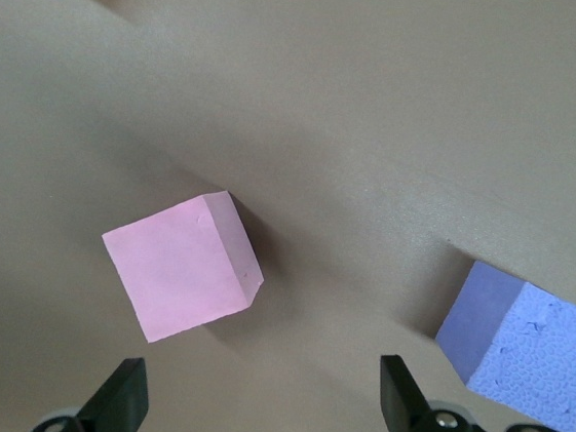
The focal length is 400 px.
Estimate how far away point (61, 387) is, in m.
0.281
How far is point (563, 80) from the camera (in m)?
0.239
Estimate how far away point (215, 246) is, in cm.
20.2
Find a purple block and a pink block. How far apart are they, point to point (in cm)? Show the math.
Purple block: pixel (522, 346), depth ≈ 19.3 cm
Pink block: pixel (184, 261), depth ≈ 20.3 cm
Offset across the image ≈ 17.3 cm
Depth offset = 20.3 − 19.3 = 1.0 cm
Total distance = √(offset across the image² + depth offset²) = √(17.3² + 1.0²) = 17.3 cm
